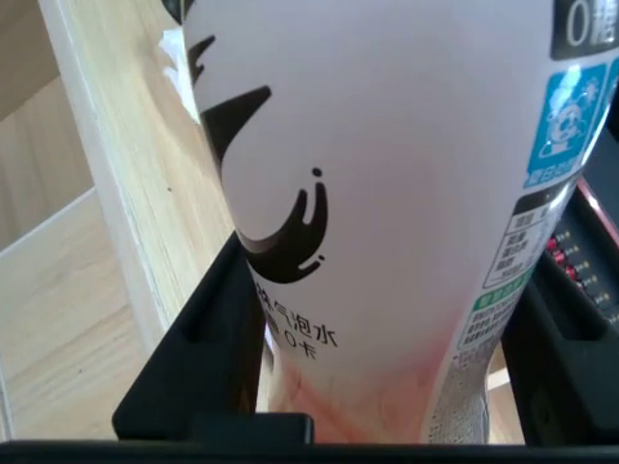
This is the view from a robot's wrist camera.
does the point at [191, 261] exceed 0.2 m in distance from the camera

yep

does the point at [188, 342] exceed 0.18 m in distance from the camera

nope

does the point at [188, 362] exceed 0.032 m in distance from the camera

yep

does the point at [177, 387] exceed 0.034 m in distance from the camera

yep

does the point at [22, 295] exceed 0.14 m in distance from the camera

yep

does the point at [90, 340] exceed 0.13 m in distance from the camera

yep

